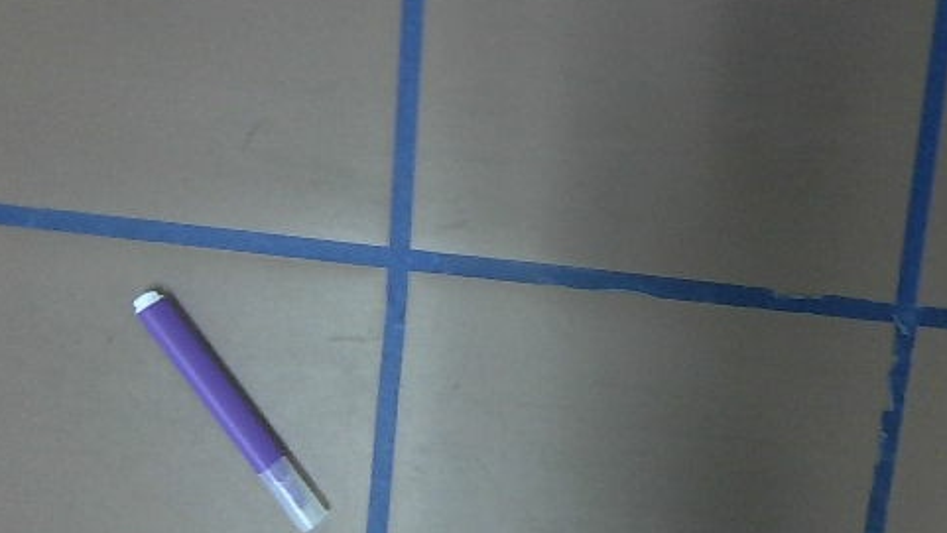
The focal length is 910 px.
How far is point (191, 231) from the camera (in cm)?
42.6
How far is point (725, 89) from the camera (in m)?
0.418
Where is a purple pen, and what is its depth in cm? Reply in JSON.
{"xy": [168, 325], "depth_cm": 42.2}
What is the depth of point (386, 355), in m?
0.434
